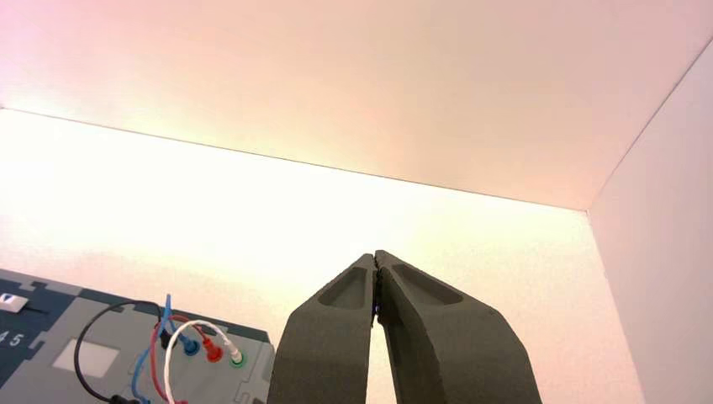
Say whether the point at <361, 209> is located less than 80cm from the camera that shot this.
Yes.
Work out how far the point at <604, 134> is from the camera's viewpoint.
Roughly 49cm.
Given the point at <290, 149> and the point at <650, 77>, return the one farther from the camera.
The point at <290, 149>.
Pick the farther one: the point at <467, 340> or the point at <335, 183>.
The point at <335, 183>.
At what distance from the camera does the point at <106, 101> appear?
Roughly 64cm.
